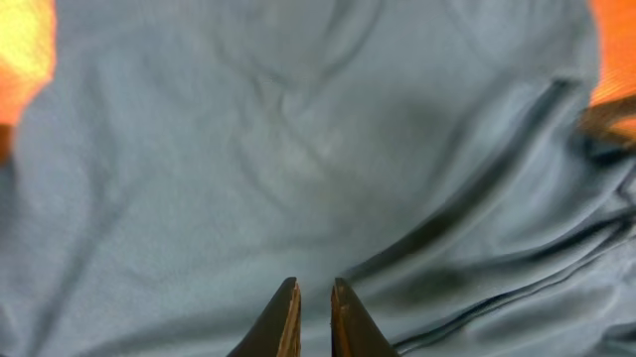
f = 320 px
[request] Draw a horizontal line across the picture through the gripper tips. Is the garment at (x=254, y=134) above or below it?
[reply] Above.
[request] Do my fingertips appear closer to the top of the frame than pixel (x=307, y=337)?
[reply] Yes.
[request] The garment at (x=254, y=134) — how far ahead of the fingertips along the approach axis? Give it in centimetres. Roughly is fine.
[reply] 16 centimetres.
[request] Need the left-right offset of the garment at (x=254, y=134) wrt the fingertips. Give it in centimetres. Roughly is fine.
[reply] Left by 5 centimetres.
